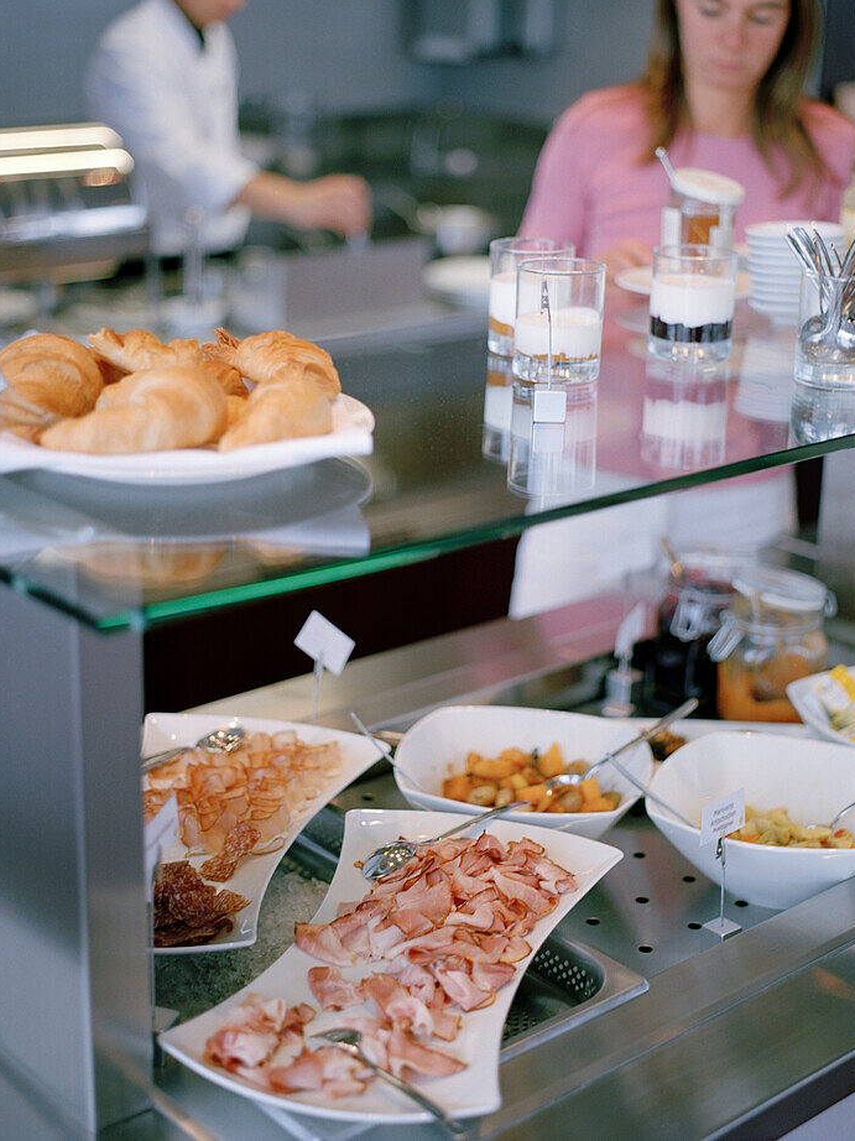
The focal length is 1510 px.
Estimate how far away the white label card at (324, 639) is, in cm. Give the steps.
Edge pixels: (302, 626), (346, 661)
Physical size ≈ 4.6 cm
Size in the image = √((346 − 302)² + (661 − 626)²) = 56 px
Depth = focal length × physical size / size in the image = 1510 × 4.6 / 56 = 124.0 cm
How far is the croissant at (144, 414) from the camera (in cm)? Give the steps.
Edge pixels: (41, 434), (227, 412)
Physical size ≈ 10.7 cm
Size in the image = √((227 − 41)² + (434 − 412)²) = 187 px
Depth = focal length × physical size / size in the image = 1510 × 10.7 / 187 = 86.4 cm
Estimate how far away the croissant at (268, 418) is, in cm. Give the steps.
Edge pixels: (219, 442), (332, 421)
Physical size ≈ 6.8 cm
Size in the image = √((332 − 219)² + (442 − 421)²) = 115 px
Depth = focal length × physical size / size in the image = 1510 × 6.8 / 115 = 89.3 cm
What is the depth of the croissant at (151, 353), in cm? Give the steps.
Edge pixels: (90, 347), (201, 352)
Physical size ≈ 7.2 cm
Size in the image = √((201 − 90)² + (352 − 347)²) = 111 px
Depth = focal length × physical size / size in the image = 1510 × 7.2 / 111 = 97.9 cm
